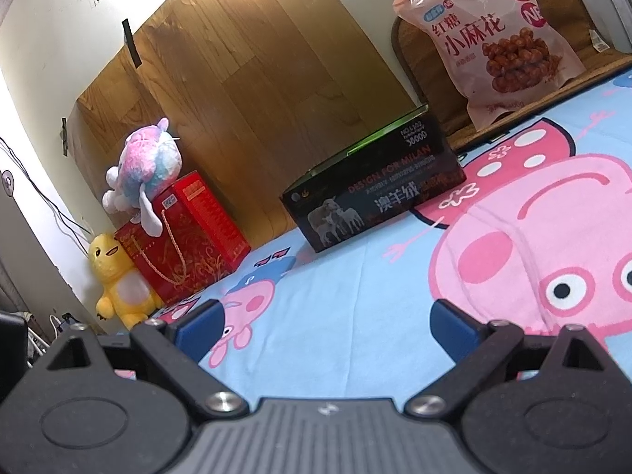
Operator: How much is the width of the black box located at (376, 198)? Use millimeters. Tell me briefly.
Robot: Measured across, the black box located at (376, 198) comes to 89mm.
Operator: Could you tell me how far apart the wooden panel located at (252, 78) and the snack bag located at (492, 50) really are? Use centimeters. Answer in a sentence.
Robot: As the crow flies, the wooden panel located at (252, 78) to the snack bag located at (492, 50) is 39.8cm.
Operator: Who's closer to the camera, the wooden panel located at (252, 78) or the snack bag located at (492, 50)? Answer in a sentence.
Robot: For the wooden panel located at (252, 78) versus the snack bag located at (492, 50), closer to the camera is the snack bag.
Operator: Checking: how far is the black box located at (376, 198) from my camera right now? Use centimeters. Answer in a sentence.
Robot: The distance between the lens and the black box located at (376, 198) is 36.9cm.
